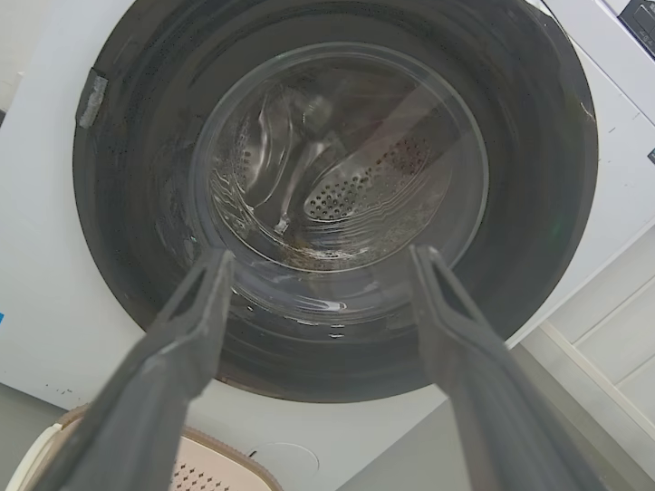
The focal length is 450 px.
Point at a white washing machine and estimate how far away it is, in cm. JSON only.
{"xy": [324, 92], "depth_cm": 44.3}
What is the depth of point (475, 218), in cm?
47.5
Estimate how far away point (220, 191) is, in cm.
49.5
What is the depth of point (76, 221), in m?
0.46
